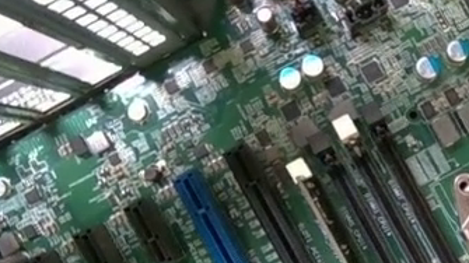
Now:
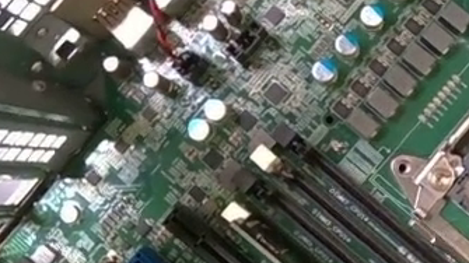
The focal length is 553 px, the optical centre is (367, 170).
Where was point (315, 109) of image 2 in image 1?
[404, 100]
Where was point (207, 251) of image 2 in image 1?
[256, 194]
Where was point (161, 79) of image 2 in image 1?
[272, 18]
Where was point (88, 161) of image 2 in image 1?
[172, 69]
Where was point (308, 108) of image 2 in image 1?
[398, 97]
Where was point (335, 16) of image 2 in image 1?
[454, 20]
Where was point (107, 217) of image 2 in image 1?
[170, 128]
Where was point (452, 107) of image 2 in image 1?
out of view
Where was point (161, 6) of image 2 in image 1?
out of view
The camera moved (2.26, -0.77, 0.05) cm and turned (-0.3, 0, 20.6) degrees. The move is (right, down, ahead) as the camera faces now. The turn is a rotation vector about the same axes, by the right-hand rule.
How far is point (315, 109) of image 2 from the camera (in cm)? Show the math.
Same point in image 1: (404, 100)
Lens distortion: small
With the camera's turn undone = (404, 100) rotated by (0.3, 0, -20.6) degrees = (376, 89)
Shift in x = 376 - 315 = 61 px
Pixels from centre = 376 - 367 = 9 px
Depth = (focal length * move right - pixels from centre * move ahead) / shift = (553 * 2.26 - 9 * 0.05) / 61 = (1249.78 - 0.45) / 61 = 1249.33 / 61 = 20.5 cm
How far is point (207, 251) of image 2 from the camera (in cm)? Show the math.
Same point in image 1: (256, 194)
Lens distortion: small
With the camera's turn undone = (256, 194) rotated by (0.3, 0, -20.6) degrees = (271, 229)
Shift in x = 271 - 207 = 64 px
Pixels from centre = 271 - 367 = -96 px
Depth = (focal length * move right - pixels from centre * move ahead) / shift = (553 * 2.26 - (-96) * 0.05) / 64 = (1249.78 - (-4.8)) / 64 = 1254.58 / 64 = 19.6 cm
